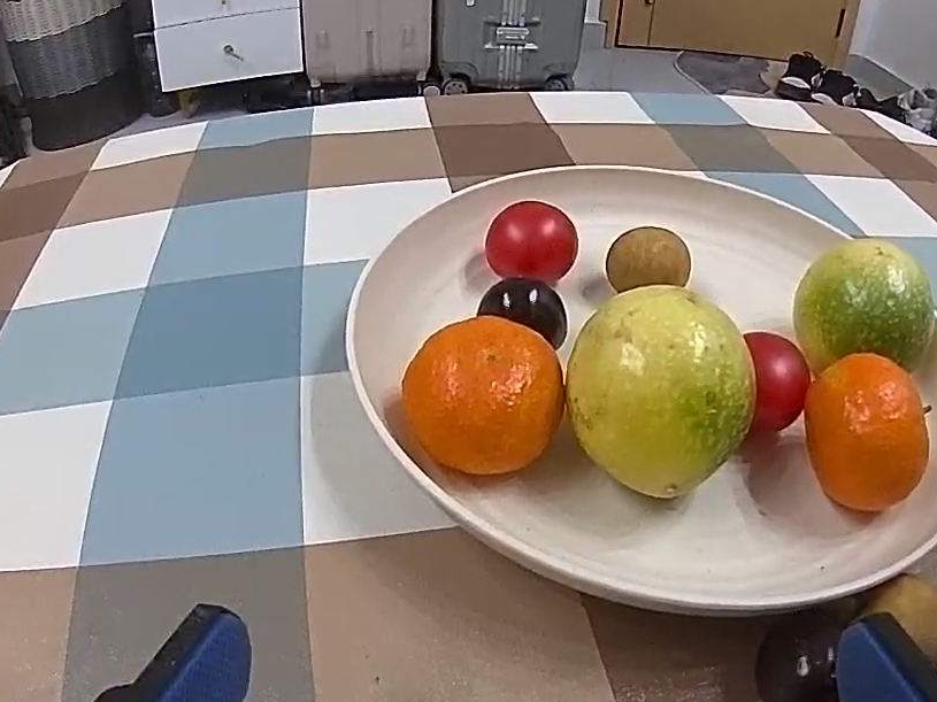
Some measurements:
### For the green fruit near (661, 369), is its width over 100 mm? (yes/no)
No.

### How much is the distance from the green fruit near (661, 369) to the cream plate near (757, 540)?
Roughly 70 mm.

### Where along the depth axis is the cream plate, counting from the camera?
Roughly 216 mm.

